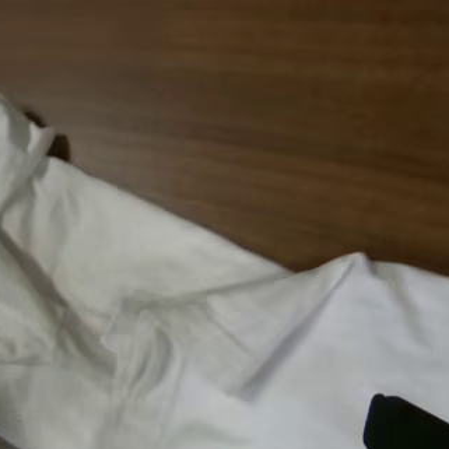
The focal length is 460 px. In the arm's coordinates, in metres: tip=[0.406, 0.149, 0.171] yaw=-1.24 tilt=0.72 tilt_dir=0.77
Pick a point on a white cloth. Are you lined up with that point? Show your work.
White cloth: pixel (176, 367)
Where the gripper would land, going straight down: (265, 372)
Offset right in the picture ≈ -0.053 m
Offset up in the picture ≈ 0.001 m
Picture right, in the arm's axes = (cos(yaw), sin(yaw)) = (cos(-1.24), sin(-1.24)) = (0.325, -0.946)
Picture up, in the arm's axes = (-sin(yaw), cos(yaw)) = (0.946, 0.325)
Move = offset right · picture right + offset up · picture up = -0.053 · (0.325, -0.946) + 0.001 · (0.946, 0.325) = (-0.016, 0.050) m
New position = tip + move = (0.406, 0.149) + (-0.016, 0.050) = (0.390, 0.199) m
Length of the move = √((-0.016)² + 0.050²) = 0.052 m
Lined up (within 0.02 m)? 0.052 ≥ 0.02, so no
